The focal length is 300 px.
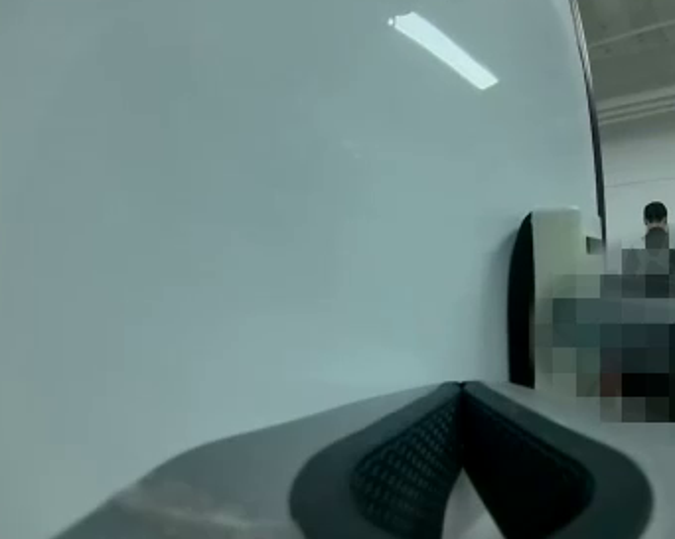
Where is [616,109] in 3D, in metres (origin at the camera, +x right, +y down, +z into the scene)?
(2.539, -1.515, 1.711)

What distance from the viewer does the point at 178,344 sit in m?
0.093

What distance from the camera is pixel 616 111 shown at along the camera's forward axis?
1723 mm

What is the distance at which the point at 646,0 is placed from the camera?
0.872 m

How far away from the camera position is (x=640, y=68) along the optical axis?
1326 mm

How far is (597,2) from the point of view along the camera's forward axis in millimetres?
1169

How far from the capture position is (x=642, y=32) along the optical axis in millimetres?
1092

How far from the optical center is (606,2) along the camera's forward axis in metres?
1.112

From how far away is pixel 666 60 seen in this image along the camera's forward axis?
110.0cm

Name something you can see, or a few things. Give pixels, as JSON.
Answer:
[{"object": "board", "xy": [168, 154]}]

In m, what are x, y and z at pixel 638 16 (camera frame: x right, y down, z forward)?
(2.214, -2.044, 1.017)
